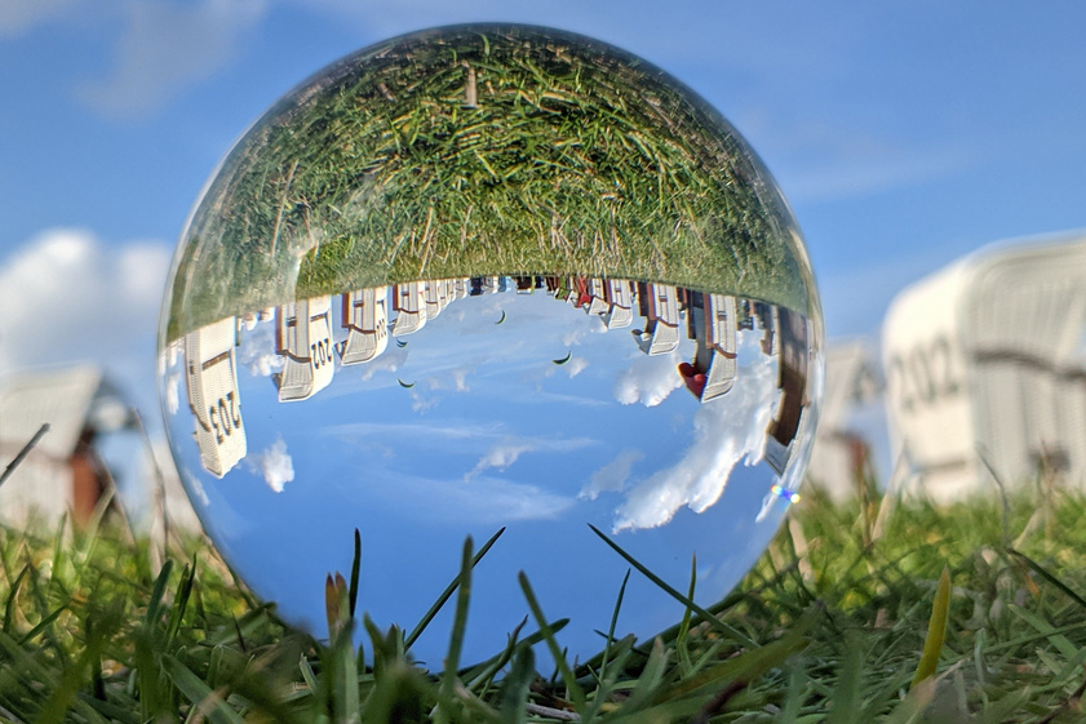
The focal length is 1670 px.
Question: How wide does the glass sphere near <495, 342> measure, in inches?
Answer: 3.1 in.

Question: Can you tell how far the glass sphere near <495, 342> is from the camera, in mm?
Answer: 195 mm.

